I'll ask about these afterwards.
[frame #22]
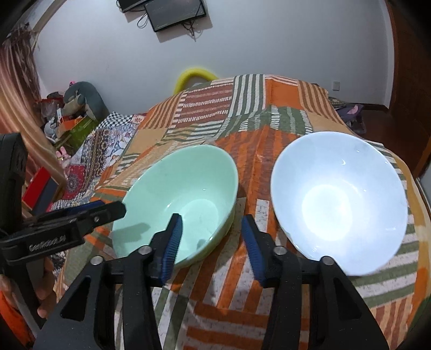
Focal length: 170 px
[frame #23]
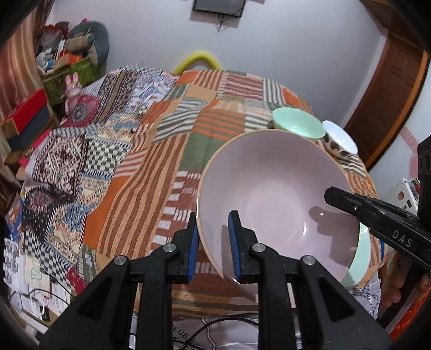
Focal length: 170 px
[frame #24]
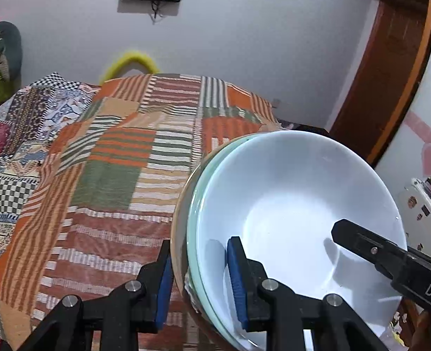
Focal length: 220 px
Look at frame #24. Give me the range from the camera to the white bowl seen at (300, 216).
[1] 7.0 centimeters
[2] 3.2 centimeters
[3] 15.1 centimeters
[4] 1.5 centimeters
3
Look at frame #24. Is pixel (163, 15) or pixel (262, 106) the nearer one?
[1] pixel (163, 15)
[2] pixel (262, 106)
2
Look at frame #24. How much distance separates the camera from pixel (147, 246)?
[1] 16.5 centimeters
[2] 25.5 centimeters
2
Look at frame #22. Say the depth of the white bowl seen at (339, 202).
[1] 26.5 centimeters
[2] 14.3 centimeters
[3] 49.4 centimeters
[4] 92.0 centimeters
2
